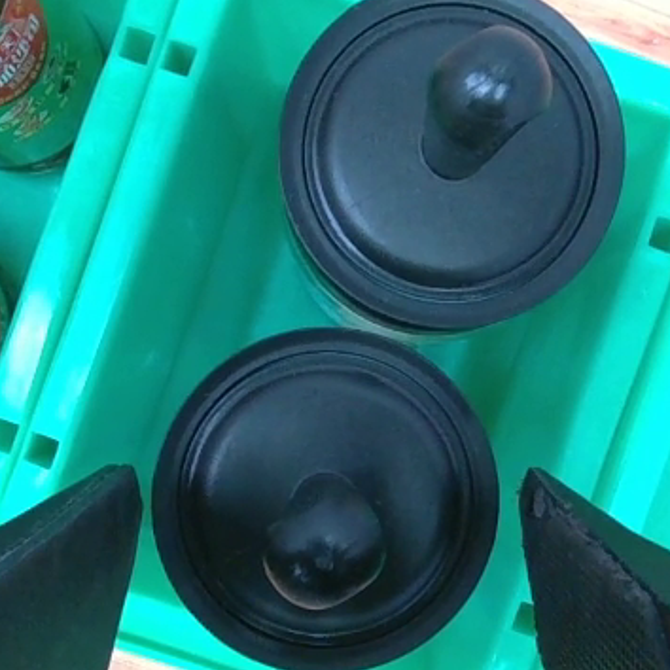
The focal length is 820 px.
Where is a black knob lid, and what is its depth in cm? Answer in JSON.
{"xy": [493, 72], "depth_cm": 9.9}
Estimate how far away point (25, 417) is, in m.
0.173
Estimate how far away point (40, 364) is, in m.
0.174
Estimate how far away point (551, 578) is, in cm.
12.3
